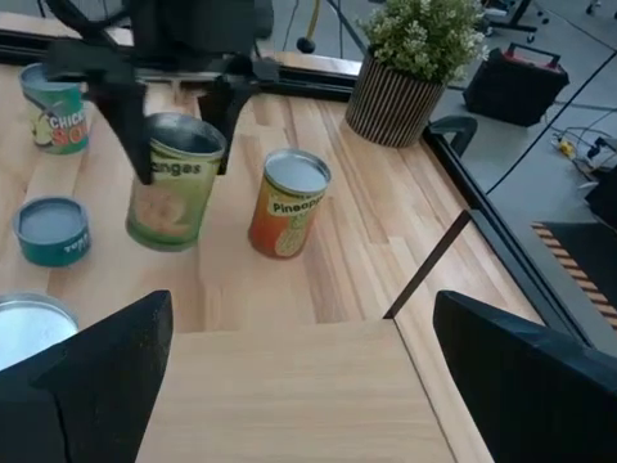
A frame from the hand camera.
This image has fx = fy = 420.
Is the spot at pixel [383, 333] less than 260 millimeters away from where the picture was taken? No
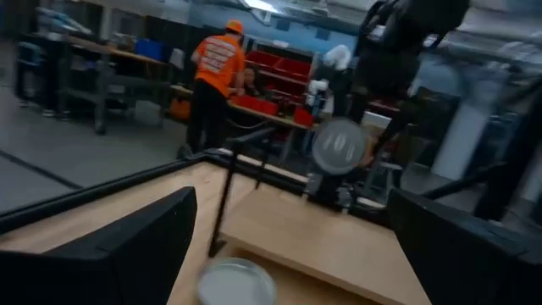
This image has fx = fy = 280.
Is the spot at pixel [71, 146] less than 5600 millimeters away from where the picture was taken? Yes
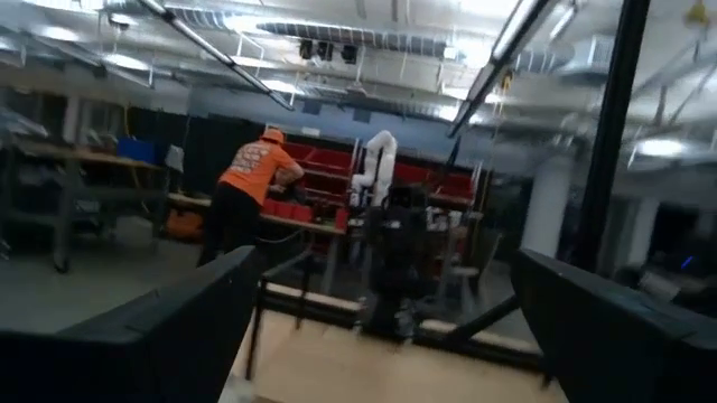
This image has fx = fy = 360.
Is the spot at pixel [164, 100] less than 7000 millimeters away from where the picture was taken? Yes
